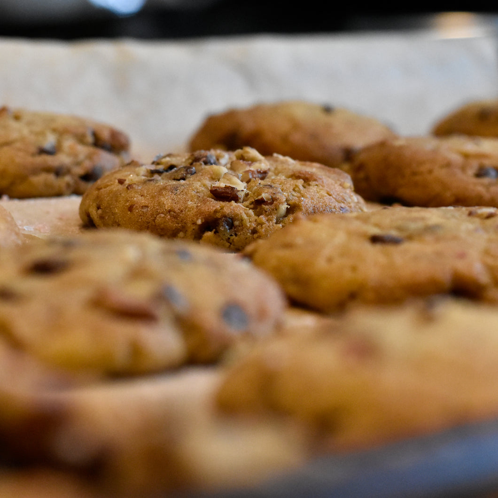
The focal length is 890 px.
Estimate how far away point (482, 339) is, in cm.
12.8
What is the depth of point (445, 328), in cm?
12.9
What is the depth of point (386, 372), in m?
0.123
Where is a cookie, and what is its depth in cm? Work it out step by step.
Pixel: (217, 195)
Opposite edges: (81, 201), (353, 189)
Size in pixels = √((353 − 81)² + (201 − 189)²) = 272 px
Actual size ≈ 6.8 cm
Distance = focal length × actual size / size in pixels = 890 × 6.8 / 272 = 22.2 cm
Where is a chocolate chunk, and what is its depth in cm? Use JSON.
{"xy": [48, 266], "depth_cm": 14.4}
